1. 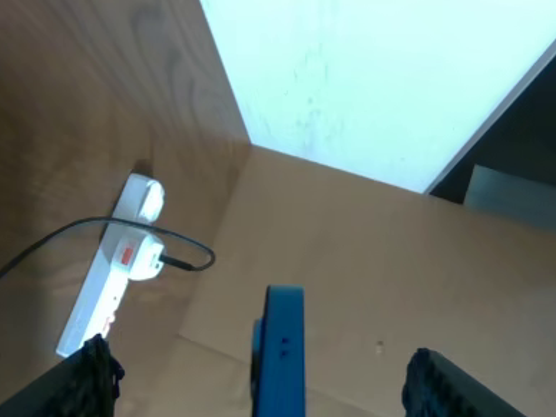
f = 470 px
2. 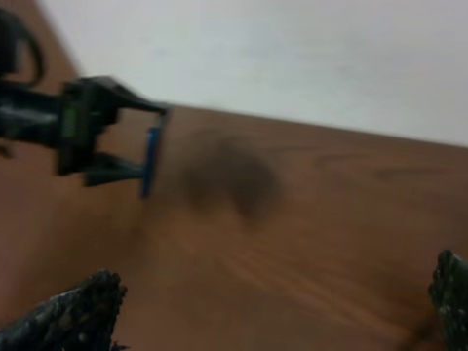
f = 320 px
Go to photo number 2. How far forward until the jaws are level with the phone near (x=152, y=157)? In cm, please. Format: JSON {"value_cm": 21.2}
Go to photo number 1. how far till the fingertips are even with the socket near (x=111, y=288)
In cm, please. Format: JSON {"value_cm": 33.9}
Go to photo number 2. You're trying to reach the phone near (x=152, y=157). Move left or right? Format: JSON {"value": "left"}
